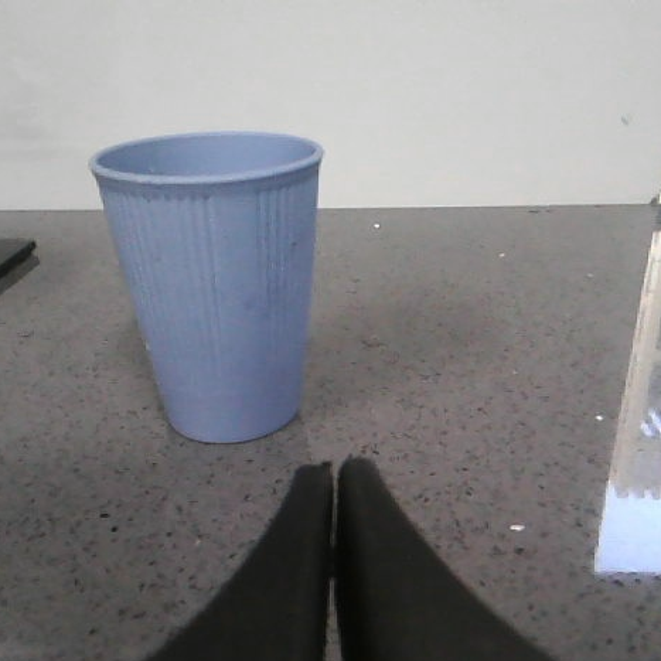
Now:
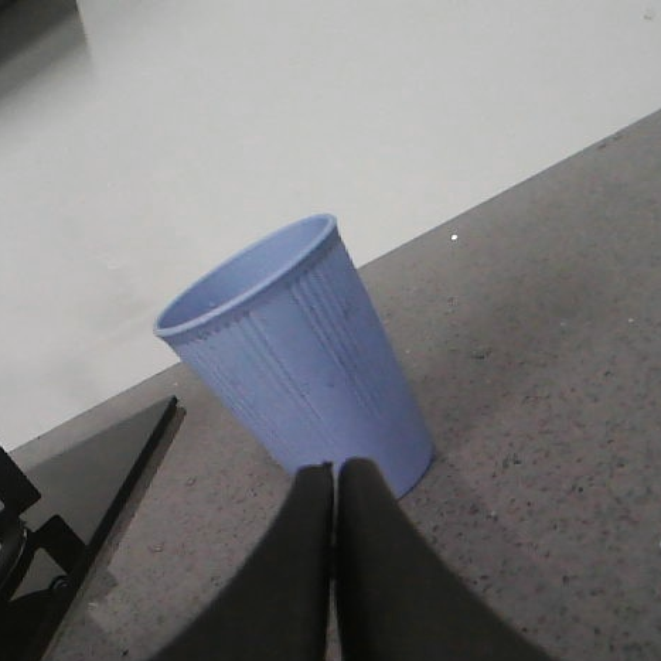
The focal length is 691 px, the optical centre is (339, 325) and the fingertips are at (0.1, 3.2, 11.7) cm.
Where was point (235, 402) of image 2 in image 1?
[143, 277]
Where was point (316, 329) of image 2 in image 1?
[262, 246]
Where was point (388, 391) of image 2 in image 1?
[290, 337]
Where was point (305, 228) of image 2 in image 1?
[288, 145]
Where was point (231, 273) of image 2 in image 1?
[184, 149]
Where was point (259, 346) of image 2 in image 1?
[201, 235]
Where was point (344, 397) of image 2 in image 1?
[254, 323]
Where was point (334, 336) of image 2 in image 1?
[274, 261]
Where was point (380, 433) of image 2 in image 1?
[265, 372]
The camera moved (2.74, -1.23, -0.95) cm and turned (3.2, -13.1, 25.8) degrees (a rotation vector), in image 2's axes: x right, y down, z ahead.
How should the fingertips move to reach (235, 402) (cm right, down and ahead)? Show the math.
In image 1: (143, 277)
Lens distortion: small
Corrected for the turn = (143, 277) rotated by (-3.2, 13.1, -25.8) degrees = (308, 368)
Shift in x = 308 - 235 = 73 px
Pixels from centre = 308 - 339 = -31 px
Depth = (focal length * move right - pixels from centre * move ahead) / shift = (691 * 2.74 - (-31) * (-0.95)) / 73 = (1893.34 - 29.45) / 73 = 1863.89 / 73 = 25.5 cm
Right of the camera = (x - centre x) * depth / focal length = (235 - 339) * 25.5 / 691 = -3.8 cm
Down from the camera = (y - centre y) * depth / focal length = (402 - 325) * 25.5 / 691 = 2.8 cm
From the fingertips = (right, down, depth) - fingertips = (-3.8, 2.8, 25.5) - (0.1, 3.2, 11.7) = (-3.9, -0.4, 13.8) cm
Would closing now pinch that exact spot? no
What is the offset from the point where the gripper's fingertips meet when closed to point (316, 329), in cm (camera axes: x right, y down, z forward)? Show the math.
In image 1: (262, 246)
Lens distortion: small
Corrected for the turn = (262, 246) rotated by (-3.2, 13.1, -25.8) degrees = (397, 290)
Shift in x = 397 - 316 = 81 px
Pixels from centre = 397 - 339 = 58 px
Depth = (focal length * move right - pixels from centre * move ahead) / shift = (691 * 2.74 - 58 * (-0.95)) / 81 = (1893.34 - (-55.1)) / 81 = 1948.44 / 81 = 24.1 cm
Right of the camera = (x - centre x) * depth / focal length = (316 - 339) * 24.1 / 691 = -0.8 cm
Down from the camera = (y - centre y) * depth / focal length = (329 - 325) * 24.1 / 691 = 0.1 cm
From the fingertips = (right, down, depth) - fingertips = (-0.8, 0.1, 24.1) - (0.1, 3.2, 11.7) = (-0.9, -3.1, 12.4) cm
Would closing now pinch that exact spot? no
